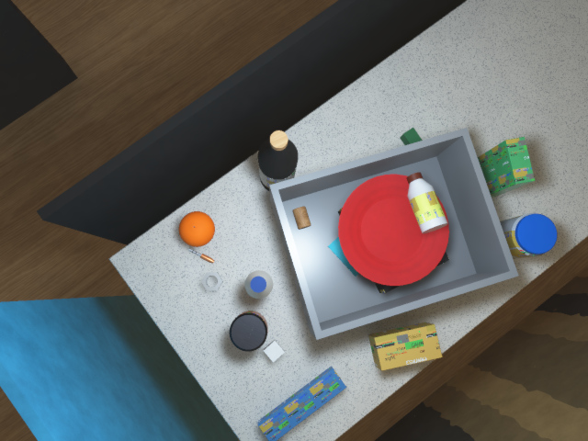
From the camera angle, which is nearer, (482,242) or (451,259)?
(482,242)

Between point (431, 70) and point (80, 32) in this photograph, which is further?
point (80, 32)

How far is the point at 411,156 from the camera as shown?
1.108m

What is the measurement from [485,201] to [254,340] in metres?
0.518

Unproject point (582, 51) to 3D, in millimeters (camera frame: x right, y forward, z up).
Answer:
(673, 1263, 394)

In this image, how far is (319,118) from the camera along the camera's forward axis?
1.216 m

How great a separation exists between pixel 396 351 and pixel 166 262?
1.692ft

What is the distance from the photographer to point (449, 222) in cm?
119.6

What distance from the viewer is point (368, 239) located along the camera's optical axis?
3.579ft

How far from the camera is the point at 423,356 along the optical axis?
1090 millimetres

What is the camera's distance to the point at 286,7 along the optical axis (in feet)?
7.226

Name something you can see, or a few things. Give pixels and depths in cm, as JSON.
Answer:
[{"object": "block", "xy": [410, 137], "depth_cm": 118.5}, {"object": "can", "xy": [249, 331], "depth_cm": 104.4}]

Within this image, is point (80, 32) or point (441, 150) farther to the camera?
point (80, 32)

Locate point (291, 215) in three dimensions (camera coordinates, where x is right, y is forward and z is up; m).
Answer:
(-0.005, 1.184, 0.011)

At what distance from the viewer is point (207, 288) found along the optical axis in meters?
1.139

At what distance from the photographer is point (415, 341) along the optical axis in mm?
1093

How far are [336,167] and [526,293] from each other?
1.403 meters

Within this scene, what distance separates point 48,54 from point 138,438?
1394 mm
